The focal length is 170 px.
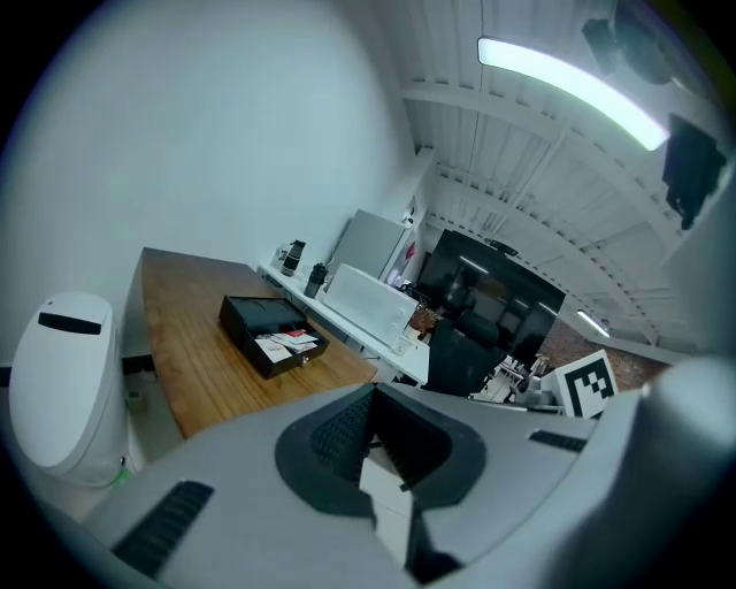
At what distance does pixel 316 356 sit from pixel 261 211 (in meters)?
0.88

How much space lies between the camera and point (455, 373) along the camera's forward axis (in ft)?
3.59

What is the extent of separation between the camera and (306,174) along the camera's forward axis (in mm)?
943

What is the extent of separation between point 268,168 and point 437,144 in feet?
6.93

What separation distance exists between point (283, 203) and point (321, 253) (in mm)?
601

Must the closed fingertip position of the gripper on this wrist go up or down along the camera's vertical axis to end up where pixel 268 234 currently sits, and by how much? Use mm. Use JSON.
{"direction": "up", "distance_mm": 452}

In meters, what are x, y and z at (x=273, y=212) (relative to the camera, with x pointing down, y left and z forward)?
(-0.516, 0.591, 0.915)

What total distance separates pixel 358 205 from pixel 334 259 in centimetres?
58.8

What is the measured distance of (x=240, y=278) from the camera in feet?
2.39

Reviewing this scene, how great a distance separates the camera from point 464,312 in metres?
1.15

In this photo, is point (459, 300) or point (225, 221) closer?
point (225, 221)

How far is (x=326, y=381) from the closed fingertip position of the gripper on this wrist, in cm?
40.3

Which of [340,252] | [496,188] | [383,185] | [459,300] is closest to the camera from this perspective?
[459,300]

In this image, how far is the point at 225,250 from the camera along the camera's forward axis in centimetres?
78.1

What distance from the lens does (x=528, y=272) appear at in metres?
1.12

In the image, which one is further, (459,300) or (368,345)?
(459,300)

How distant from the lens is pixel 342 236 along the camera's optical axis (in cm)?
161.6

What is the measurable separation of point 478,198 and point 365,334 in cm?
267.0

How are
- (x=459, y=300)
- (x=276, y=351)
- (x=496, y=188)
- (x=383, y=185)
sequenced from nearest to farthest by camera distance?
(x=276, y=351) < (x=459, y=300) < (x=383, y=185) < (x=496, y=188)

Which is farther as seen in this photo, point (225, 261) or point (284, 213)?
point (284, 213)

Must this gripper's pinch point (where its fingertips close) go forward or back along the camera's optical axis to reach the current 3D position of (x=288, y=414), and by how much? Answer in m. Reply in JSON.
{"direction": "back", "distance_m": 0.041}

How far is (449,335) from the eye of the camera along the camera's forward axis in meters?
1.16

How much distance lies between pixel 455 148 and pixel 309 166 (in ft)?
6.16

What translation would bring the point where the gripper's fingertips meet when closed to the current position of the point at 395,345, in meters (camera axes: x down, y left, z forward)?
(0.174, -0.105, 0.693)

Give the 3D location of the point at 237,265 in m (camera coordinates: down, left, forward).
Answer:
(-0.186, 0.764, 0.850)

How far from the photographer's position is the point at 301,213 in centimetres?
109.6

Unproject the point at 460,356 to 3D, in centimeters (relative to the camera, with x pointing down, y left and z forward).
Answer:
(40.8, -62.2, 110.6)
